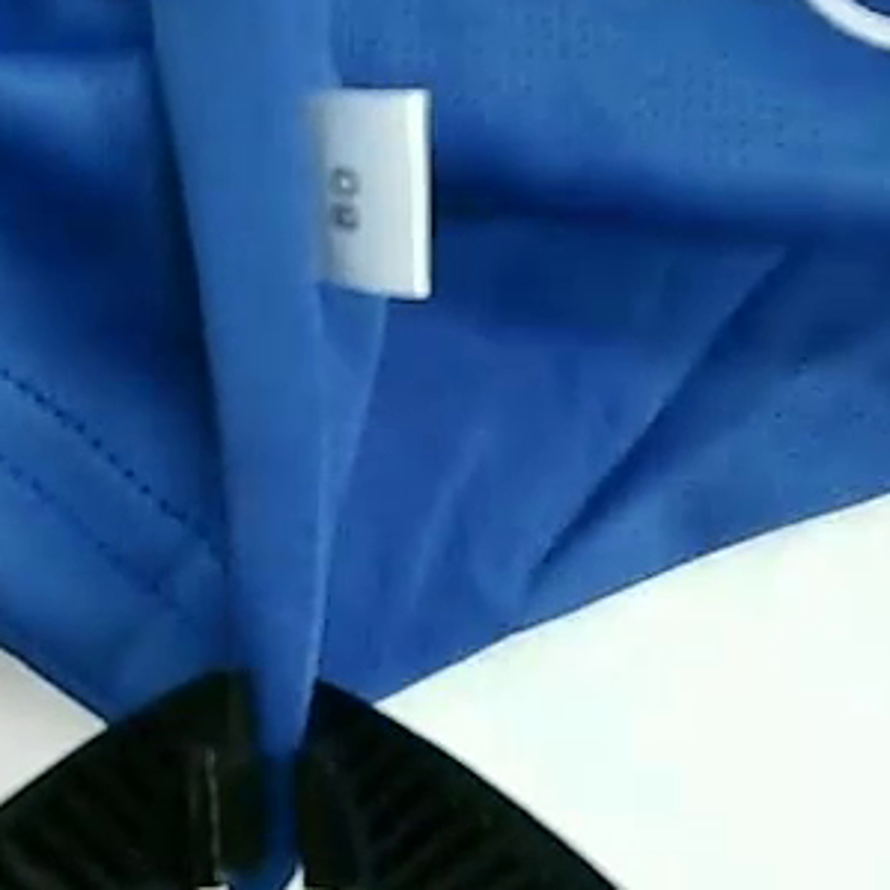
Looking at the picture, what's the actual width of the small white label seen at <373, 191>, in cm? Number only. 1.1
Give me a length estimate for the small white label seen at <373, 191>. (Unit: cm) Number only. 2.0
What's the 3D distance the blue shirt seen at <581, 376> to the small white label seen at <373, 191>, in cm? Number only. 3.5
